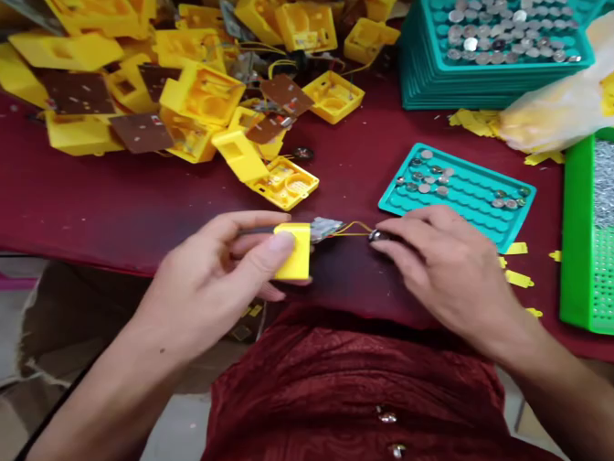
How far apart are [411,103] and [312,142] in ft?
0.341

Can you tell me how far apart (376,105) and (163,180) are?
0.218m

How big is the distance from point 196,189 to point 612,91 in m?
0.451

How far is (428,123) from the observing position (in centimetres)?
27.3

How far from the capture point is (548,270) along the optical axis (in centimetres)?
25.1

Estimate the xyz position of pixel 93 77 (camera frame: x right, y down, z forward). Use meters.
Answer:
(-0.147, -0.142, 0.219)

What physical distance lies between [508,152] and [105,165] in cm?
37.7

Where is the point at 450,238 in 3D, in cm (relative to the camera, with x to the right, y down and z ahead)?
(9.0, 0.6, 17.3)

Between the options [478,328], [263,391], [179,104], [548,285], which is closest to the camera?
[478,328]

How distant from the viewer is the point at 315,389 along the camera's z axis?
26.1 cm

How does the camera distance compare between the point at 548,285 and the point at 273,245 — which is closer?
the point at 273,245

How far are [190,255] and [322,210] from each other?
12.6 centimetres

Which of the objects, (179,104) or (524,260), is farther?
(524,260)

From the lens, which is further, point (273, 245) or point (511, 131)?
point (511, 131)

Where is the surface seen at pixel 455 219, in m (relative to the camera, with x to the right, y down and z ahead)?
(0.102, -0.010, 0.189)

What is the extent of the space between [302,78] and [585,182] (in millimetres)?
284

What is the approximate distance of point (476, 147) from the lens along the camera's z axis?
27.0 cm

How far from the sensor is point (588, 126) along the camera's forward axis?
21.6 centimetres

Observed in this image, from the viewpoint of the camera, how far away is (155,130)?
238 mm

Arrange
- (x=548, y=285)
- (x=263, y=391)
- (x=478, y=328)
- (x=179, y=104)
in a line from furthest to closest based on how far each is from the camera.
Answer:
(x=263, y=391) → (x=548, y=285) → (x=179, y=104) → (x=478, y=328)

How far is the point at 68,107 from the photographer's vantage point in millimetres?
222

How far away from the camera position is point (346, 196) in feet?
0.865

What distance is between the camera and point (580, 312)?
0.217 m
